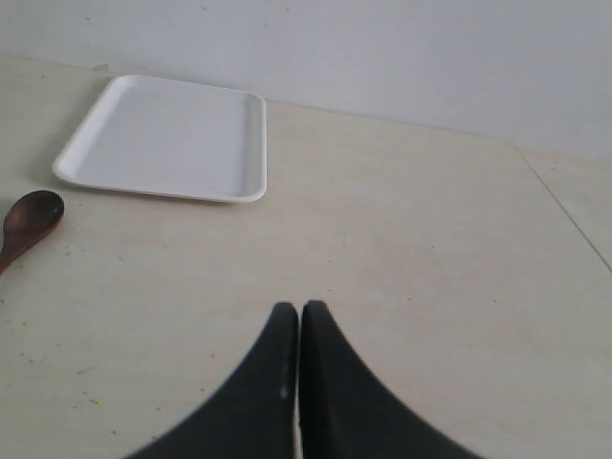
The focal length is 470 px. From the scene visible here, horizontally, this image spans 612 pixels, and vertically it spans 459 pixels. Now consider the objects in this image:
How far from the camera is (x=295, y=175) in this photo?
519 mm

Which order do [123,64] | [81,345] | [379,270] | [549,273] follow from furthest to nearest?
[123,64]
[549,273]
[379,270]
[81,345]

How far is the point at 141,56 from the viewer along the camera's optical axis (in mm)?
632

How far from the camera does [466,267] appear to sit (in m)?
0.44

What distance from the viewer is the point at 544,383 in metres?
0.35

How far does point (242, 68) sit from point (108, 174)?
0.27 metres

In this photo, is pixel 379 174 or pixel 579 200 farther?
pixel 579 200

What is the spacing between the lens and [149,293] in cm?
34.8

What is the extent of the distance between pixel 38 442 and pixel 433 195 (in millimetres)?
432

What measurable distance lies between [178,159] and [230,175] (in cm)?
5.9

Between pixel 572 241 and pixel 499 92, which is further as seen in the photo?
pixel 499 92

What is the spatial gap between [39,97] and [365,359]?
18.70 inches

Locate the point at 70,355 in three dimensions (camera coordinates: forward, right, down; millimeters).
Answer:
(296, -146, 91)

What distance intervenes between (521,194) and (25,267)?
0.53m

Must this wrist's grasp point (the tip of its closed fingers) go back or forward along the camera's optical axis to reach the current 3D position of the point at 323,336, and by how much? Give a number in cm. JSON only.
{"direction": "back", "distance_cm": 2.4}

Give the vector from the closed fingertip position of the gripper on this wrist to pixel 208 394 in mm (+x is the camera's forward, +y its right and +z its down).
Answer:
(172, -58, 82)

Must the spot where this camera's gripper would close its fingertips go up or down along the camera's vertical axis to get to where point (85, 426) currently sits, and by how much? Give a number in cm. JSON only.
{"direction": "down", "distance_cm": 8.8}

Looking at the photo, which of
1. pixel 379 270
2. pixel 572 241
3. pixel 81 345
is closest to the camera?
pixel 81 345

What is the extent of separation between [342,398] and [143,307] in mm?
290

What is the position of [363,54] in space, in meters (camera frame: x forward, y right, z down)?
(0.627, 0.079, -0.205)

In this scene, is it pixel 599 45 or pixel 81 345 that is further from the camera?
pixel 599 45

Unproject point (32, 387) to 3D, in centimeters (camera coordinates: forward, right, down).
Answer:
(27.5, -15.7, 10.3)

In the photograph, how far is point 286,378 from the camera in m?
0.08

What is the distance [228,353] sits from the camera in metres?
0.32

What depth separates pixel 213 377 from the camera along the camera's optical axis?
30.2cm

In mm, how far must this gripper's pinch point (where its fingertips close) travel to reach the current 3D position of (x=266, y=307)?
242

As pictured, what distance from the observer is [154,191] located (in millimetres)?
431
